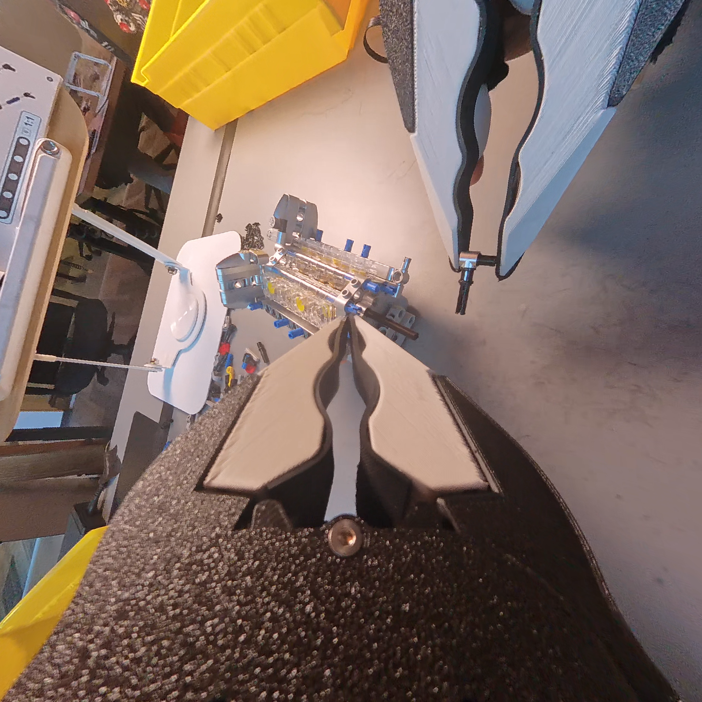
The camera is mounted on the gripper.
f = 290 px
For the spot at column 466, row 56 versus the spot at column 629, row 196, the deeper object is the spot at column 629, row 196.
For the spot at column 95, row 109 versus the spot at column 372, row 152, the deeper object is the spot at column 95, row 109.
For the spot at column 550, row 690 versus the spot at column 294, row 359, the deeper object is the spot at column 294, row 359.
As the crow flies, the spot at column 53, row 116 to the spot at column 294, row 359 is 345 mm.
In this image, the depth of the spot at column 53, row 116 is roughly 253 mm.
